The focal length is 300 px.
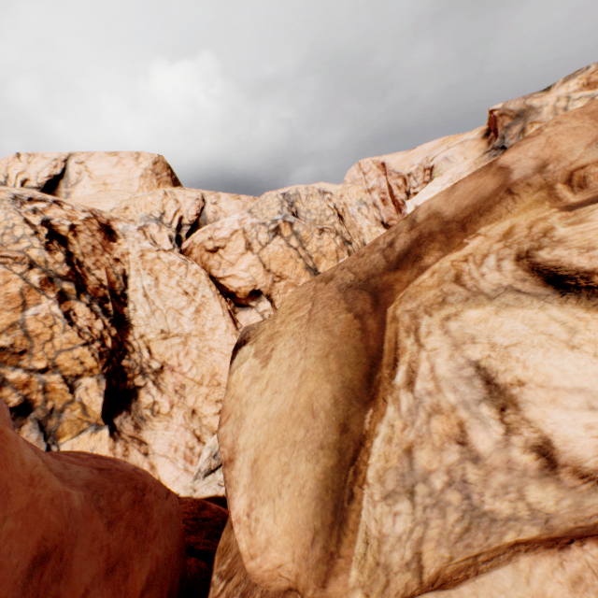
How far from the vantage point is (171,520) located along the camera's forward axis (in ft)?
22.7

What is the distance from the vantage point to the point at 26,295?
18562 millimetres

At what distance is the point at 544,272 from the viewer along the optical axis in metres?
4.03

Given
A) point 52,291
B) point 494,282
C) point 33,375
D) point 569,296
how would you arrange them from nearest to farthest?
1. point 569,296
2. point 494,282
3. point 33,375
4. point 52,291

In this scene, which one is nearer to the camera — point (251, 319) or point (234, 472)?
point (234, 472)

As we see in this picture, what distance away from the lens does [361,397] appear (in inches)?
147

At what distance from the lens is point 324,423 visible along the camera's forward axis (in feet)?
11.9

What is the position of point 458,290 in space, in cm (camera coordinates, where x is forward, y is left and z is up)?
(481, -256, 14)

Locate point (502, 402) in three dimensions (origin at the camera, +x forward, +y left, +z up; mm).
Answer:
(2803, -1905, -968)

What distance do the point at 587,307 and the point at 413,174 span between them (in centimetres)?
4301

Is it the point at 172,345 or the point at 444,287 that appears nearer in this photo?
the point at 444,287

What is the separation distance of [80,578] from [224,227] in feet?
105

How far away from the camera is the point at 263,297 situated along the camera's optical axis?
3228 centimetres

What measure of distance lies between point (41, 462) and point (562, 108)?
1594 inches

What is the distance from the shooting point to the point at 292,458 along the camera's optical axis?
11.4 ft

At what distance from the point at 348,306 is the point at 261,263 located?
27.8 m

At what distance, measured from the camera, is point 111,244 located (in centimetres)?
2584

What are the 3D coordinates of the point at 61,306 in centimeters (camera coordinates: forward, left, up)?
(1981, 1576, -46)

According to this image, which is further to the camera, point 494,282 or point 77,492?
point 77,492

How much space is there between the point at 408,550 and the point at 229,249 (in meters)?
32.3

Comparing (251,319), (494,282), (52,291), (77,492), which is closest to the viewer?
(494,282)

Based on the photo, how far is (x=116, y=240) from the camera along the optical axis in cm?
2773

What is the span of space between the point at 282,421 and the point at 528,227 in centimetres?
500
